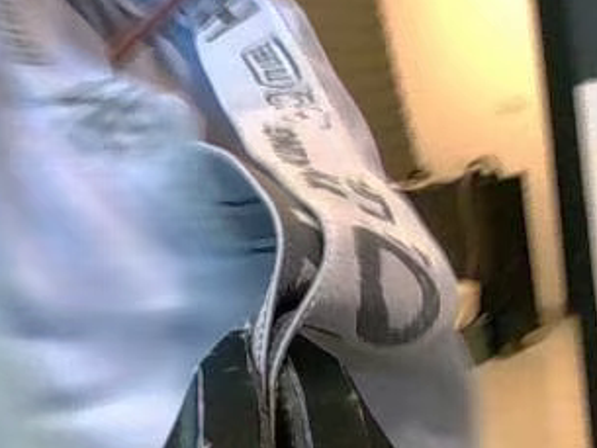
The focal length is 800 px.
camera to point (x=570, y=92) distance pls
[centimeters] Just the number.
105.8
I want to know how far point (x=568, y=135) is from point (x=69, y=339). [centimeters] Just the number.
102.3
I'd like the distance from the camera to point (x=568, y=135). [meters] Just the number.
1.065
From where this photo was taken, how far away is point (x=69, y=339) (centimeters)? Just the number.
12.5
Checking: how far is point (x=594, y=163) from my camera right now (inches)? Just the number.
41.4
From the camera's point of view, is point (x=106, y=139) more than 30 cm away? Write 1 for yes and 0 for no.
0
